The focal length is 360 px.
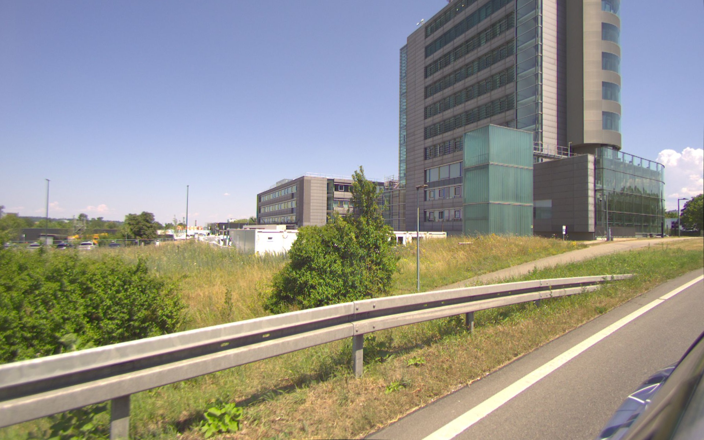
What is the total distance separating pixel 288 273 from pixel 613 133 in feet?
151

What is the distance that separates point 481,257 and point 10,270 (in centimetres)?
2266

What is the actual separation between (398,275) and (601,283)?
13319mm

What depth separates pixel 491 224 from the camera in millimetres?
32545

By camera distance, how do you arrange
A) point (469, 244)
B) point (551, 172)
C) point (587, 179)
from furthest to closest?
point (551, 172)
point (587, 179)
point (469, 244)

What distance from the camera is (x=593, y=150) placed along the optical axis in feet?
148

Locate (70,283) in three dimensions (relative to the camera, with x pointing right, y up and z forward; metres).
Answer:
(-8.07, -1.91, 10.63)

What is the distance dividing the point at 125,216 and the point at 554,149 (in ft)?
255

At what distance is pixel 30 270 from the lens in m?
10.0

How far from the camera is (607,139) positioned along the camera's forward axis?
43077 mm

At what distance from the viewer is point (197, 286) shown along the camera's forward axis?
17166 millimetres

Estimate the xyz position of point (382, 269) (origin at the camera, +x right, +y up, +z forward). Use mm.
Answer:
(1633, -2405, 16996)

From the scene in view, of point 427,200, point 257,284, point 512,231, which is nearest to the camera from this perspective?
point 257,284

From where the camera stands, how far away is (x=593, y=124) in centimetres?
4324

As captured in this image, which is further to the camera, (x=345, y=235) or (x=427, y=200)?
(x=427, y=200)

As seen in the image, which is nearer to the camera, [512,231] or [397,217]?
[512,231]

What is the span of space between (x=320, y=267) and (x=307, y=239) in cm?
127

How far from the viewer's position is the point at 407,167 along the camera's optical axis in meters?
68.4

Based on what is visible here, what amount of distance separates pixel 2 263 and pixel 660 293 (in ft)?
54.2

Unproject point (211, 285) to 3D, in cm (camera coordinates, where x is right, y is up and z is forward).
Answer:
(-694, -344, 1857)

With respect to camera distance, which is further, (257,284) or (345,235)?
(257,284)

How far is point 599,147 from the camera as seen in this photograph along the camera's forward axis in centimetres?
4438

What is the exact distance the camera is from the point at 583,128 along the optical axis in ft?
147
